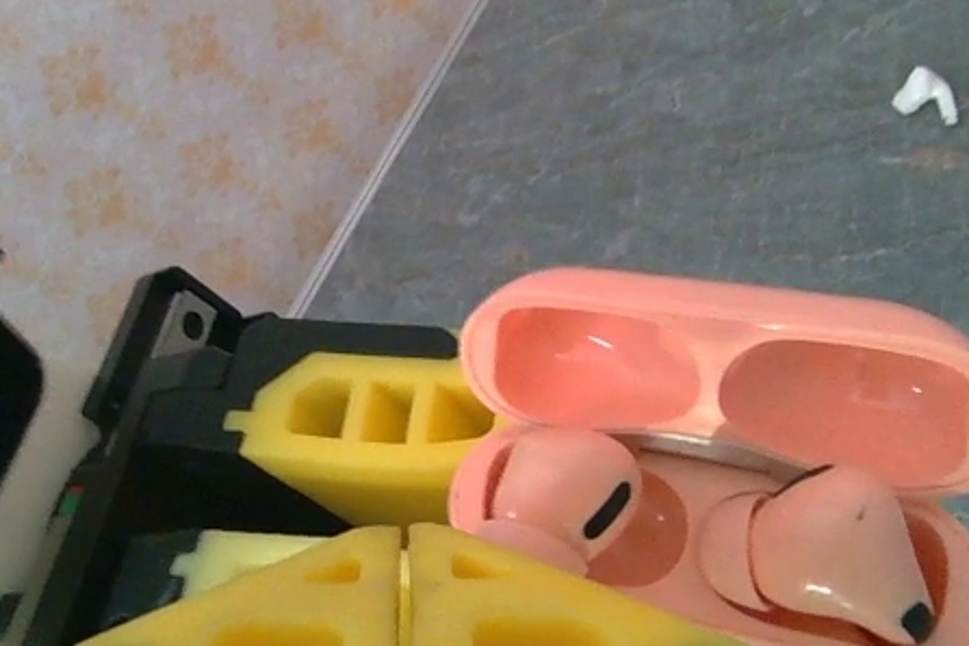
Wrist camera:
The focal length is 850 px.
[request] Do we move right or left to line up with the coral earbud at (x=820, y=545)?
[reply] right
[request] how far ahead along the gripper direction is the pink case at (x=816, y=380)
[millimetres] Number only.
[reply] 12
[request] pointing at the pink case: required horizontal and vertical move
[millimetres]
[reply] 47 to the right and 16 up
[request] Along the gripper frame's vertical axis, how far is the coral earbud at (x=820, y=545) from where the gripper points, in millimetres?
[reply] 8 up
